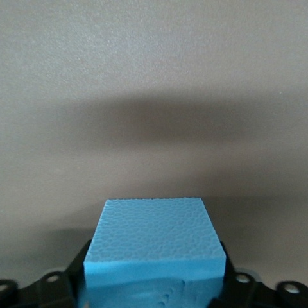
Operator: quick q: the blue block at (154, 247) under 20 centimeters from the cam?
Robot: yes
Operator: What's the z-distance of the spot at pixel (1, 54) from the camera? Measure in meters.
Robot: The camera is 0.127 meters from the spot at pixel (1, 54).
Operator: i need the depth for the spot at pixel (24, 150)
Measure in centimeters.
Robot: The camera is 14.1 centimeters from the spot at pixel (24, 150).
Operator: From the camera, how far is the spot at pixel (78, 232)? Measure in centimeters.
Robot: I'd say 16.1 centimeters.
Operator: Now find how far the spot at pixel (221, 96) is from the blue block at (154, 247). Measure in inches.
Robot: Just about 3.4 inches.
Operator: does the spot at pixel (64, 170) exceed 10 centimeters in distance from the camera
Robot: yes
